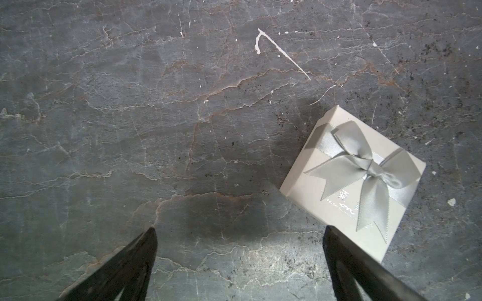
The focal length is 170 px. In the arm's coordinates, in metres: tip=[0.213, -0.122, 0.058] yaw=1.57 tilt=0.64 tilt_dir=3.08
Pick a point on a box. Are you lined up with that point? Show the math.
Box: at (323, 161)
Where the gripper would land if lowered vertically: (238, 217)
Offset right in the picture ≈ 0.060 m
Offset up in the picture ≈ 0.042 m
Picture right, in the arm's axes = (cos(yaw), sin(yaw)) = (cos(1.57), sin(1.57)) = (0.001, 1.000)
Picture up, in the arm's axes = (-sin(yaw), cos(yaw)) = (-1.000, 0.001)
Move = offset right × picture right + offset up × picture up = 0.060 × (0.001, 1.000) + 0.042 × (-1.000, 0.001) = (-0.042, 0.060) m
Goal = tip + move = (0.213, -0.122) + (-0.042, 0.060) = (0.171, -0.062) m
Distance to move = √((-0.042)² + 0.060²) = 0.073 m
Lined up (within 0.02 m)? 0.073 ≥ 0.02, so no
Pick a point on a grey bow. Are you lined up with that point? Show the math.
Grey bow: at (392, 176)
Where the gripper would land if lowered vertically: (238, 217)
Offset right in the picture ≈ 0.105 m
Offset up in the picture ≈ 0.032 m
Picture right, in the arm's axes = (cos(yaw), sin(yaw)) = (cos(1.57), sin(1.57)) = (0.001, 1.000)
Picture up, in the arm's axes = (-sin(yaw), cos(yaw)) = (-1.000, 0.001)
Move = offset right × picture right + offset up × picture up = 0.105 × (0.001, 1.000) + 0.032 × (-1.000, 0.001) = (-0.032, 0.105) m
Goal = tip + move = (0.213, -0.122) + (-0.032, 0.105) = (0.181, -0.017) m
Distance to move = √((-0.032)² + 0.105²) = 0.110 m
Lined up (within 0.02 m)? 0.110 ≥ 0.02, so no
